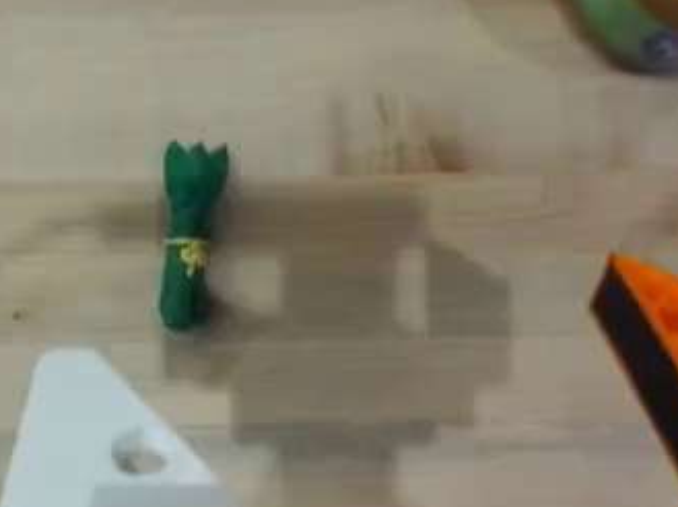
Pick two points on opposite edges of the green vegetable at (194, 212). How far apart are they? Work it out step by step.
Actual span ≈ 10.2 cm
Edges: (191, 329), (197, 143)
Span in pixels = √((197 - 191)² + (329 - 143)²) = 186 px
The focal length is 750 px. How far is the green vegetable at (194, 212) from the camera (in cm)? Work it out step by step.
Distance = focal length × actual span / span in pixels = 750 × 10.2 / 186 = 41.1 cm
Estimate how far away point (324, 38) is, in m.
0.437
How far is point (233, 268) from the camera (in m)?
0.422
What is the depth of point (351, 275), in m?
0.422
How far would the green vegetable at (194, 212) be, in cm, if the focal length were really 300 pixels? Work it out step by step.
Distance = focal length × actual span / span in pixels = 300 × 10.2 / 186 = 16.5 cm
